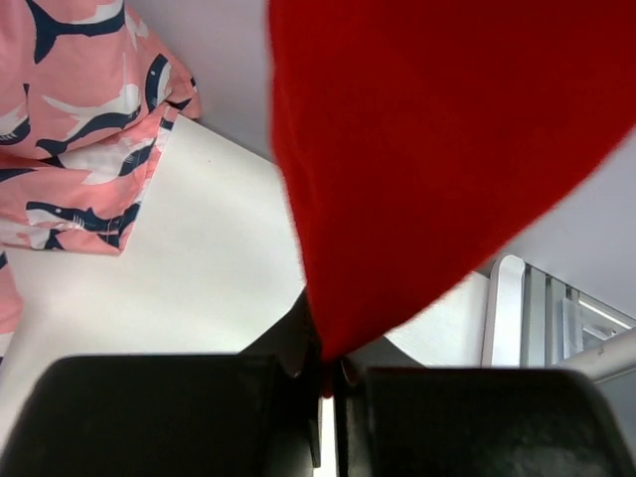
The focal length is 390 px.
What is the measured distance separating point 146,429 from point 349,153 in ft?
0.235

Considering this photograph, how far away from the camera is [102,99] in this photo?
33.9cm

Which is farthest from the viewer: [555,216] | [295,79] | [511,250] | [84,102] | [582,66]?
[511,250]

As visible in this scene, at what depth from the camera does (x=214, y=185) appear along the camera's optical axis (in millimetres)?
422

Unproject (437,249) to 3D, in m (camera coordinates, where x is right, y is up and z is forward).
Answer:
(0.024, -0.002, 0.081)

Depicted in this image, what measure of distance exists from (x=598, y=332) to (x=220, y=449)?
565 millimetres

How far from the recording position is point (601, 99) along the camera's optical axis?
67mm

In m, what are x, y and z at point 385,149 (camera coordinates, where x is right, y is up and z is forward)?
(0.014, 0.020, 0.086)

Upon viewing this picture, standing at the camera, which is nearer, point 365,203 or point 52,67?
point 365,203

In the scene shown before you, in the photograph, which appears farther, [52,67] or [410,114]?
[52,67]

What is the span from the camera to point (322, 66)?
9.5 centimetres

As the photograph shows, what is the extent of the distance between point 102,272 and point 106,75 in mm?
168

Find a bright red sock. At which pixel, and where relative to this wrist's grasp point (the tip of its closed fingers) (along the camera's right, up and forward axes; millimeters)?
(437, 149), offset (23, 38, -68)

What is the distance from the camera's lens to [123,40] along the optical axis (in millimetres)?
328

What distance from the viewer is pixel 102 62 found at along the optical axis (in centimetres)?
31.4

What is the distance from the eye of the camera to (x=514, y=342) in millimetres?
399

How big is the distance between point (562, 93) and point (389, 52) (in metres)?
0.037

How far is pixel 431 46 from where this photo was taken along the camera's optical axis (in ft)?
0.272
